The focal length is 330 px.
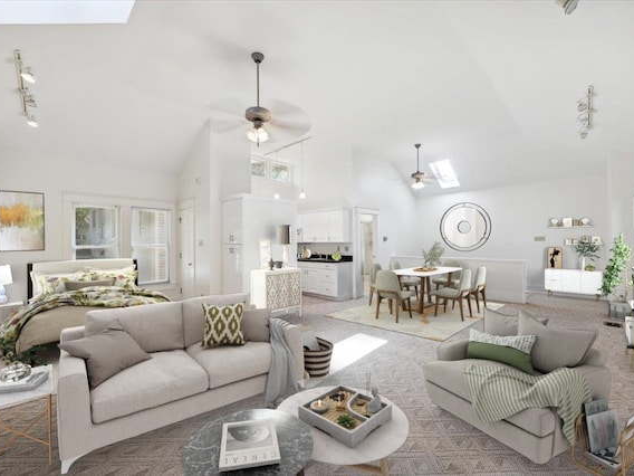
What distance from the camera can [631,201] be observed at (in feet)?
20.0

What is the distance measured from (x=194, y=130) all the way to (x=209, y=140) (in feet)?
1.23

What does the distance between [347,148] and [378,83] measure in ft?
8.55

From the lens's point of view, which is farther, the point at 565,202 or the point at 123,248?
the point at 565,202

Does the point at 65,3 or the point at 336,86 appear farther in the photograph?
the point at 336,86

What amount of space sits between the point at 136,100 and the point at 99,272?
8.93 ft

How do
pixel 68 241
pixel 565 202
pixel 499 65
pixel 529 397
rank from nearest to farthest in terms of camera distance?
pixel 529 397 < pixel 499 65 < pixel 68 241 < pixel 565 202

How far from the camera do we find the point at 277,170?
8.41 metres

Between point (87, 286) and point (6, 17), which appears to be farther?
point (87, 286)

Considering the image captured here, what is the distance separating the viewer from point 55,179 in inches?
210

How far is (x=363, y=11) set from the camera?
3.47 m

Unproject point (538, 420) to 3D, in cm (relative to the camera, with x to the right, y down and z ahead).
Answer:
(131, 108, 197)

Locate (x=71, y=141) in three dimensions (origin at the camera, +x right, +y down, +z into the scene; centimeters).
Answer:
(-397, -156, 515)

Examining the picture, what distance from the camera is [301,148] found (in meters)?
7.70

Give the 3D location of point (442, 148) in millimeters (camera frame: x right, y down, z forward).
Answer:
(2862, -2056, 7527)

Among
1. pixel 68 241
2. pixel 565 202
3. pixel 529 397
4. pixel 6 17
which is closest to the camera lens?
pixel 529 397

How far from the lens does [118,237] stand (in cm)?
605

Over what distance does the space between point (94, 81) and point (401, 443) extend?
525 cm

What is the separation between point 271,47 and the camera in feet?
12.9

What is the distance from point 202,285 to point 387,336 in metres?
3.47

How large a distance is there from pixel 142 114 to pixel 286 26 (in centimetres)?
288

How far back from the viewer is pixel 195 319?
3.06 meters

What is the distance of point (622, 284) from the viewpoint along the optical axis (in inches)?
240
